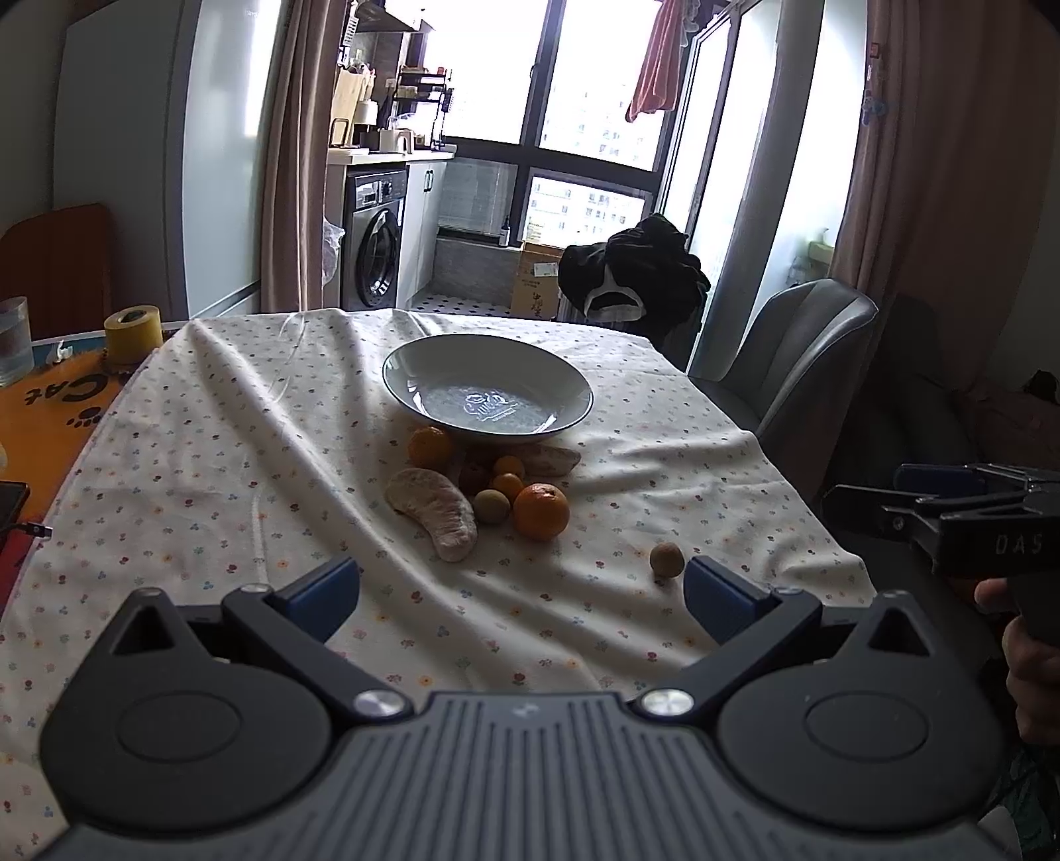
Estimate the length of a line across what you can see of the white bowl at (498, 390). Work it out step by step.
True size: about 20.6 cm
Edge pixels: (383, 367), (590, 408)
Size in the image = sqrt((590 - 383)^2 + (408 - 367)^2) = 211 px
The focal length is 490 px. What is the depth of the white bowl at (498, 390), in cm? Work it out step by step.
Distance = focal length * true size / size in the image = 490 * 20.6 / 211 = 47.8 cm
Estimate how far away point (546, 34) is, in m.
2.167
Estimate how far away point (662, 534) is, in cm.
39.0
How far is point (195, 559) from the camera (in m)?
0.277
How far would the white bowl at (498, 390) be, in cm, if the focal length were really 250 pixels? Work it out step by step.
Distance = focal length * true size / size in the image = 250 * 20.6 / 211 = 24.4 cm
